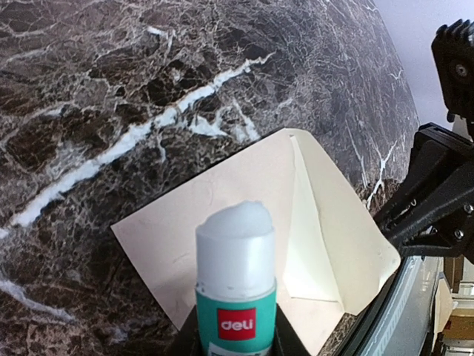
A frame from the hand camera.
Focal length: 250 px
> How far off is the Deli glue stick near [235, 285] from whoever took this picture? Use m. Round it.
0.06 m
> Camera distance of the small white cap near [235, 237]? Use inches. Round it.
2 in
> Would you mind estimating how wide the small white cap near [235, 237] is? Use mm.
19 mm
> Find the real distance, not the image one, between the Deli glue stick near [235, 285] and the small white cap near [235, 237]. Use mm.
12 mm
